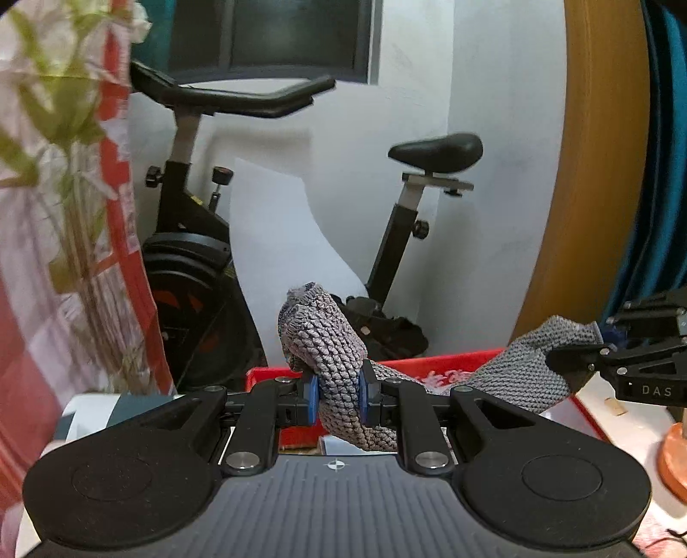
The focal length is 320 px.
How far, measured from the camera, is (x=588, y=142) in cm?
45.0

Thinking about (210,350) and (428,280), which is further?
(428,280)

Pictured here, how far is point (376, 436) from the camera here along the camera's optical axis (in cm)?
14.8

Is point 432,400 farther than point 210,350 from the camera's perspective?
No

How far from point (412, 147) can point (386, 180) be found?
0.318 metres

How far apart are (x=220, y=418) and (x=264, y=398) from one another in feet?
0.049

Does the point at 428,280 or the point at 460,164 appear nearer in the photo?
the point at 460,164

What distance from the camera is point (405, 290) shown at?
1.264m

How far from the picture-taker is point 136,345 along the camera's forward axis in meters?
0.561

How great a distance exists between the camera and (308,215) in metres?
0.951

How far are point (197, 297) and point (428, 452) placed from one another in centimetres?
82.2

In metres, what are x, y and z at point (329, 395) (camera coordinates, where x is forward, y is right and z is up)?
(0.132, -0.003, -0.045)

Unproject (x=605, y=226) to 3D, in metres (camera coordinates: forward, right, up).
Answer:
(0.552, 0.634, 0.150)

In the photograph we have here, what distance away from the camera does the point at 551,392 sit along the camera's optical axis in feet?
0.614

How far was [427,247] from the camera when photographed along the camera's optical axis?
118.5 centimetres

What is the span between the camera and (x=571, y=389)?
0.601 ft

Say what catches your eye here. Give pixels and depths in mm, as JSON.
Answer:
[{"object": "red cardboard box", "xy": [454, 363], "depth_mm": 303}, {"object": "grey knitted cloth", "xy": [338, 356], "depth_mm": 133}, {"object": "white board", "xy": [283, 257], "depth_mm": 809}, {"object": "wooden panel", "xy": [592, 180], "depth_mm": 491}, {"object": "exercise bike", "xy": [399, 240], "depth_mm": 836}]

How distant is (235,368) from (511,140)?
1011mm
